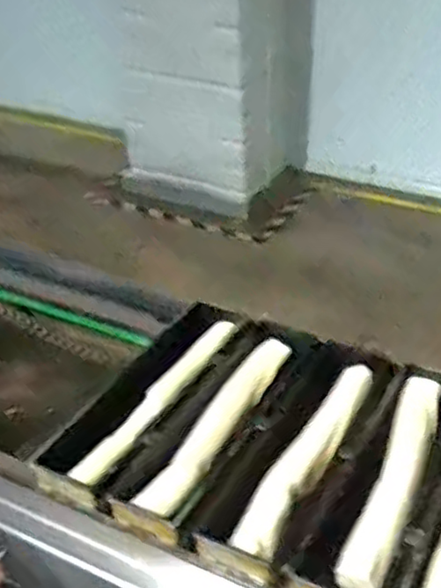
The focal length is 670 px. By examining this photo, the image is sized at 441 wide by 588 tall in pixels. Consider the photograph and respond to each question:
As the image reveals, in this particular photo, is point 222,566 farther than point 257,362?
No

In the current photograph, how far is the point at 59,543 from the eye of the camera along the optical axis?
76.7cm

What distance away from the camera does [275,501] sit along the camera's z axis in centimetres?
71.9

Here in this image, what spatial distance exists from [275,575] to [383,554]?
119mm

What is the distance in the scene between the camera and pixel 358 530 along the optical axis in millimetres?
692

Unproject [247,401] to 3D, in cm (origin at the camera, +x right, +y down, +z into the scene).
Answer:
(3.8, 14.9, 90.5)

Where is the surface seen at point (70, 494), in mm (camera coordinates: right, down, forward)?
(-174, 234, 765)

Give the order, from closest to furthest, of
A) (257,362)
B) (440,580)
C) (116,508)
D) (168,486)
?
(440,580)
(116,508)
(168,486)
(257,362)

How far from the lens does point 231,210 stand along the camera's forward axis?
9.635ft

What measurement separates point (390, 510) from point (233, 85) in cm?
197.9

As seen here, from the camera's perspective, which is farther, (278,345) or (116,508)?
(278,345)

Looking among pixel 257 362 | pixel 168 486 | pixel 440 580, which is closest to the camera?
pixel 440 580

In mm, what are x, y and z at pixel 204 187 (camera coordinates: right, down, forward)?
(-58, -413, 2847)

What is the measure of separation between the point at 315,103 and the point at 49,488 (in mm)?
2369

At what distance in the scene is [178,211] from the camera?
2899mm

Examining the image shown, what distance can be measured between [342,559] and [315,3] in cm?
235.0

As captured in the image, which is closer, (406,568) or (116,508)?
(406,568)

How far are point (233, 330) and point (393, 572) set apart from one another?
0.446 m

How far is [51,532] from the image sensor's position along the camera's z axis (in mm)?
776

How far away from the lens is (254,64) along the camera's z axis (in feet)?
8.679

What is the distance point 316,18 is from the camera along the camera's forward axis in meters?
2.624

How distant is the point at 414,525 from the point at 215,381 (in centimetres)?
38.1

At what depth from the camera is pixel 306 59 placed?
2.744 metres
